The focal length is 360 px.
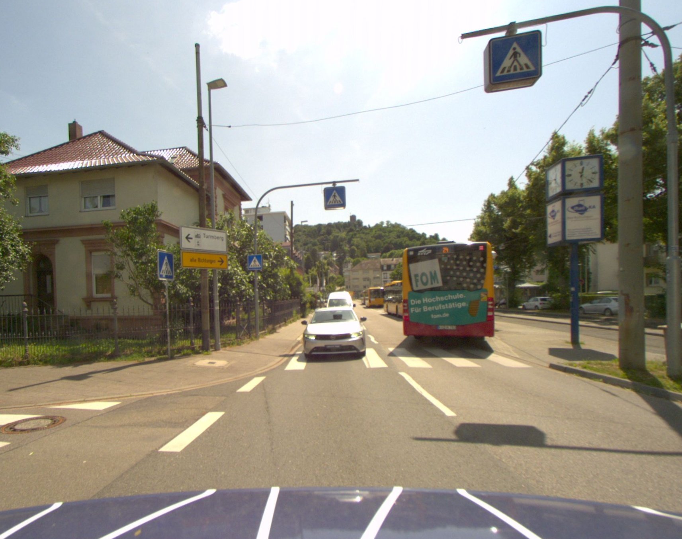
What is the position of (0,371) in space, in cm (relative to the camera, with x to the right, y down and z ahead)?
(-868, 255, 763)

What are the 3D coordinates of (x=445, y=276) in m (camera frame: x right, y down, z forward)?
(2.91, 0.27, 11.39)

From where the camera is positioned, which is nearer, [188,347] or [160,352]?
[160,352]

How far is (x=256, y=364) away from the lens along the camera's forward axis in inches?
389

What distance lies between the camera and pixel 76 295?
1396cm

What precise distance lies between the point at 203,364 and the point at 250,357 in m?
1.79

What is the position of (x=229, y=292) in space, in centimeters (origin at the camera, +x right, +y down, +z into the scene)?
(-487, 100, 1492)

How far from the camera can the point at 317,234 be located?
29.5 m

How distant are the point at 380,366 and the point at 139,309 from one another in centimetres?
1048

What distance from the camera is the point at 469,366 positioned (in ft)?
30.8

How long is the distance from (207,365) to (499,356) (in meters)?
8.14

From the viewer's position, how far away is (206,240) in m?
10.7

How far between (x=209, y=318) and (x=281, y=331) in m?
3.98

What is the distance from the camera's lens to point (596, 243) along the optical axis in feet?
38.9

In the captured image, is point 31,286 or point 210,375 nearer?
point 210,375

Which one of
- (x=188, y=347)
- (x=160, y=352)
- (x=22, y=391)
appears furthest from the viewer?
(x=188, y=347)

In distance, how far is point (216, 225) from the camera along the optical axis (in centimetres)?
1734

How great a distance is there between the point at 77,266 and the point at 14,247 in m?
3.89

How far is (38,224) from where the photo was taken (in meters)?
14.1

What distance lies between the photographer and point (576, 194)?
39.2 feet

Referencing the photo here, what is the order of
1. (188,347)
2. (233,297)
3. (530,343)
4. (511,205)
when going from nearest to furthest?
(188,347) → (530,343) → (233,297) → (511,205)

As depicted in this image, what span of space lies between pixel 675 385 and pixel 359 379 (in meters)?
5.05
